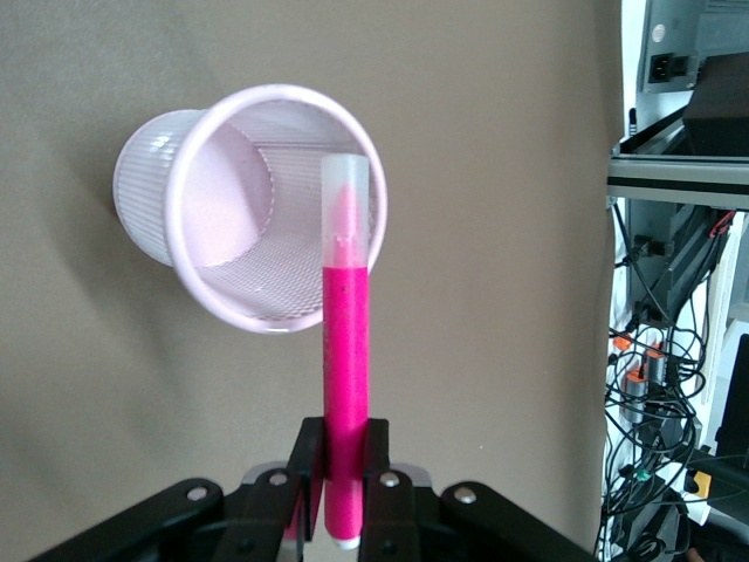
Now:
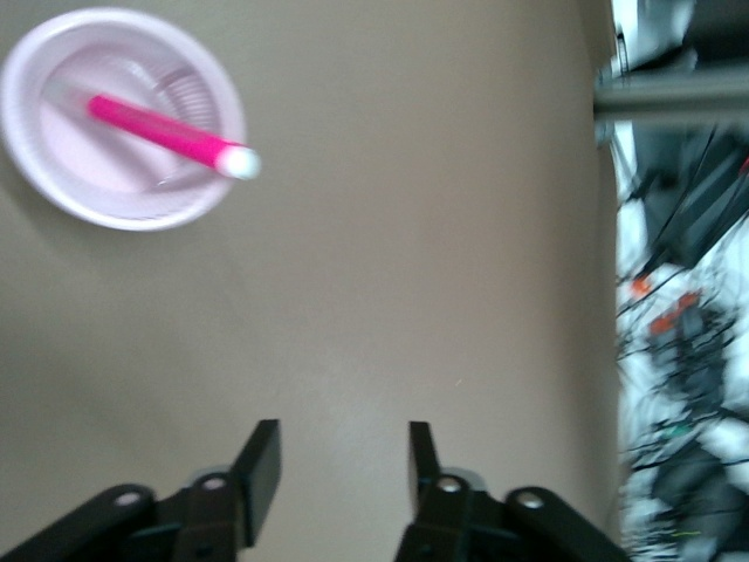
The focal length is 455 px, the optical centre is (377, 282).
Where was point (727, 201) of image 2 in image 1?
[696, 265]
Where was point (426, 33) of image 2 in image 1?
[486, 98]
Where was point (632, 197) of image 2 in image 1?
[623, 260]
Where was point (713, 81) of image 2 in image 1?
[729, 167]
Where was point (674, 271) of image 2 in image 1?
[651, 327]
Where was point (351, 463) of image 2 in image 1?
hidden
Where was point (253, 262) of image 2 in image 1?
[310, 336]
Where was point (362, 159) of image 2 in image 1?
[421, 224]
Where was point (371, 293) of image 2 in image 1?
[415, 363]
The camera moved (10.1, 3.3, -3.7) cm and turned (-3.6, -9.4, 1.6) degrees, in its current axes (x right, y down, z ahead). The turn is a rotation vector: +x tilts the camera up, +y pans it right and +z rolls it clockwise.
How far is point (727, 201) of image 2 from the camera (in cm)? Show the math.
Match in image 1: (696, 265)
Lens distortion: small
Without the rotation = (696, 265) rotated by (3.6, 9.4, -1.6) degrees = (824, 220)
Disparity in x = 824 − 727 = 97 px
Pixels from centre = 824 − 377 = 447 px
Depth = (focal length × move right − pixels from centre × move ahead) / disparity = (455 × 10.1 − 447 × (-3.7)) / 97 = (4595.5 − (-1653.9)) / 97 = 6249.4 / 97 = 64.4 cm
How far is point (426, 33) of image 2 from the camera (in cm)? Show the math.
Match in image 1: (486, 98)
Lens distortion: small
Without the rotation = (486, 98) rotated by (3.6, 9.4, -1.6) degrees = (567, 48)
Disparity in x = 567 − 426 = 141 px
Pixels from centre = 567 − 377 = 190 px
Depth = (focal length × move right − pixels from centre × move ahead) / disparity = (455 × 10.1 − 190 × (-3.7)) / 141 = (4595.5 − (-703)) / 141 = 5298.5 / 141 = 37.6 cm
